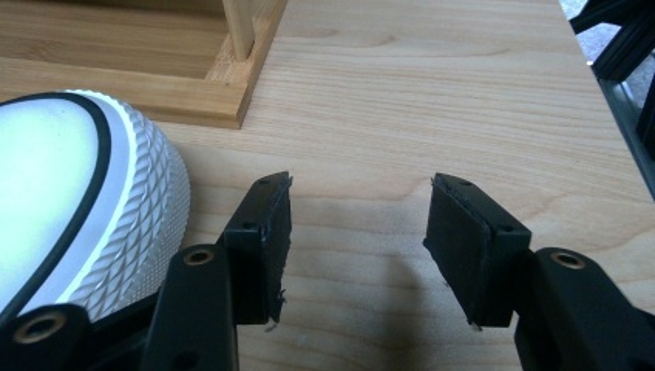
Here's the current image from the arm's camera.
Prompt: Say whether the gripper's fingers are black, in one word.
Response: Yes

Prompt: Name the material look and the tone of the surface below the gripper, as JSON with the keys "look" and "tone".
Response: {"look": "wood grain", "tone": "light"}

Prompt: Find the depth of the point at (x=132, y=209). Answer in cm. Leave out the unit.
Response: 8.6

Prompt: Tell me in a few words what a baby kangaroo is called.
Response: A joey

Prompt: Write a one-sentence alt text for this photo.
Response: An open black gripper hovers over a light wood-grain surface, with a rounded white object with a textured side at the left and a wooden frame behind it.

